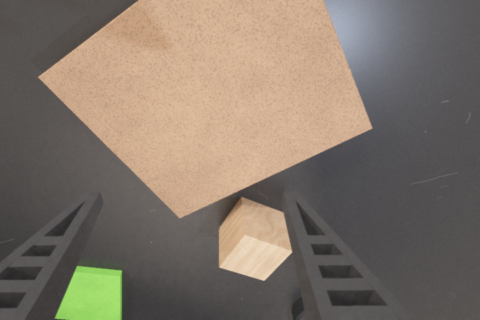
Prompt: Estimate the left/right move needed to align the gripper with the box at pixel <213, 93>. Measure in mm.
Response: right: 4

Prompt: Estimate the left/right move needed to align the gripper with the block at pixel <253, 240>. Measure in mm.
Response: right: 35

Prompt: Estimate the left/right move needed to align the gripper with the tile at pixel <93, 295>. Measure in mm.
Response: left: 143

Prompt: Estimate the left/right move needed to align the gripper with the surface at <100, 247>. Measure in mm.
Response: left: 118

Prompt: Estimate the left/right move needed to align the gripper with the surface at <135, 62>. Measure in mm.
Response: left: 42

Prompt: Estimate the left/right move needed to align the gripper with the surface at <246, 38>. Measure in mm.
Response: right: 25

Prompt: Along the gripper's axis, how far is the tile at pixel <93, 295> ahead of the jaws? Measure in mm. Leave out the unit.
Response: 131

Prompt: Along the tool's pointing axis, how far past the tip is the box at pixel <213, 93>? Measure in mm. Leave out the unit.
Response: 108

